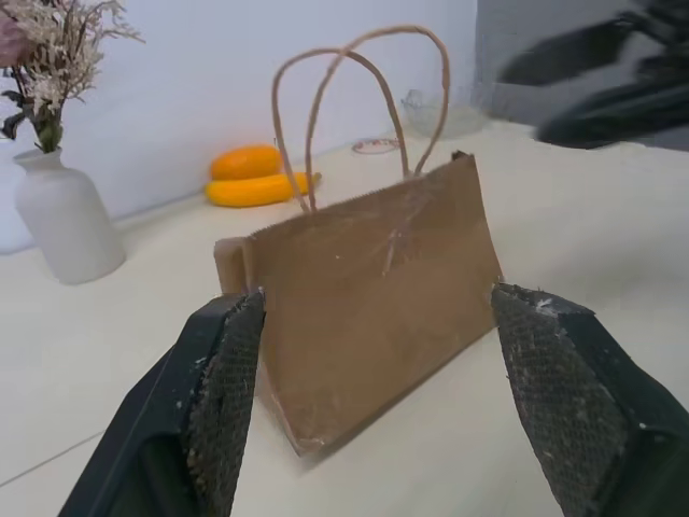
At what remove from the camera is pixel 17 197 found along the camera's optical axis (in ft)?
1.43

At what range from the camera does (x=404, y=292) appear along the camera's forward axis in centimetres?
27.3

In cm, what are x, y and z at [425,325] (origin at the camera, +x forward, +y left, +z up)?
(28.1, -5.4, -4.3)

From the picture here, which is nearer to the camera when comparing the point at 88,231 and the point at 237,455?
the point at 237,455

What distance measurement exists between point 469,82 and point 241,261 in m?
0.88

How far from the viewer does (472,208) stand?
30.2 cm

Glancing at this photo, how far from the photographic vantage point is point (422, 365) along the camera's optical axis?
0.28 m

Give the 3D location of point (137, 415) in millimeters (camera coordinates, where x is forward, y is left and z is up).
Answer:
(61, 30, -22)

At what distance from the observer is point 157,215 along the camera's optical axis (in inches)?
24.41

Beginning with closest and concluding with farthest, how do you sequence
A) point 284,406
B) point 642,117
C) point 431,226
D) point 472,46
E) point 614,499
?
point 614,499 → point 642,117 → point 284,406 → point 431,226 → point 472,46

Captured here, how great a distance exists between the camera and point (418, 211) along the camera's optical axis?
0.27m

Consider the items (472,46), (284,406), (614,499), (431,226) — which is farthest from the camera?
(472,46)

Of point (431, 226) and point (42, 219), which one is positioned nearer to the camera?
point (431, 226)

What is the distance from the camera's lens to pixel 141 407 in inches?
2.43

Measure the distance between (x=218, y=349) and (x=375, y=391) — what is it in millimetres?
199

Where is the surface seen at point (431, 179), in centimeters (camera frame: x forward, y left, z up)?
(27.4, -5.6, 5.3)

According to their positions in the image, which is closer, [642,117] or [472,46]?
[642,117]

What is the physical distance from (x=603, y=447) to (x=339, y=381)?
19.0 cm

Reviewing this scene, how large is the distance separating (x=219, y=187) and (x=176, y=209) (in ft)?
0.25

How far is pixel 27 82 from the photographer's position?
37.6 cm

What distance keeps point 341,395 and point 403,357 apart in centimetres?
4.9

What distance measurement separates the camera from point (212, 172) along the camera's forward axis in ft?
2.24
